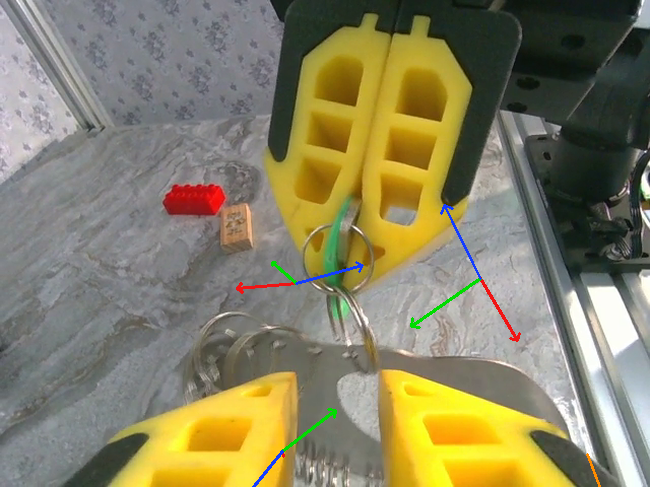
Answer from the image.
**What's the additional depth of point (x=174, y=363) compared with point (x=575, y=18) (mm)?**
About 225 mm.

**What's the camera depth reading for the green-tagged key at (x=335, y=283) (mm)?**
About 100 mm.

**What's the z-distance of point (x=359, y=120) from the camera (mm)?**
About 93 mm.

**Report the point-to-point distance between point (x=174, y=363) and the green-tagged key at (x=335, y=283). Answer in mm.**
About 270 mm.

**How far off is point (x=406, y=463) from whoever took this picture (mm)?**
About 63 mm.

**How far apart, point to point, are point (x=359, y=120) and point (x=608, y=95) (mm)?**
About 277 mm.

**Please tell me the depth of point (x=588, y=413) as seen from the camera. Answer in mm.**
About 246 mm.

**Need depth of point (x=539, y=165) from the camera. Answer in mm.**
About 414 mm.

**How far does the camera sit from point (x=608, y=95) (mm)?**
About 279 mm.

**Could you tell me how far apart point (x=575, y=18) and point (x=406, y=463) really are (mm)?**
About 108 mm.

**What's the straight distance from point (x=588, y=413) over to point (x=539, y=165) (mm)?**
About 258 mm.

